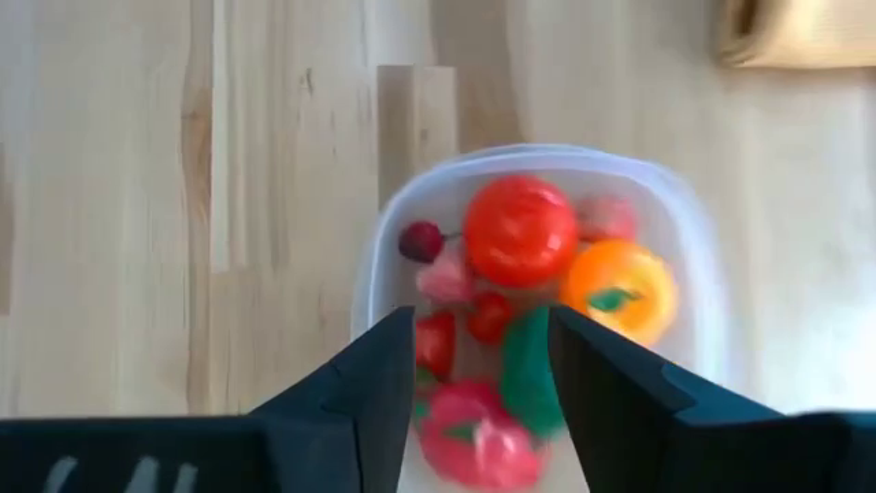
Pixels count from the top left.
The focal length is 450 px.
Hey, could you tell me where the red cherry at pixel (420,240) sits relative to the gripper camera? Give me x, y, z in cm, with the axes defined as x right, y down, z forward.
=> (-1.2, -0.4, 21.7)
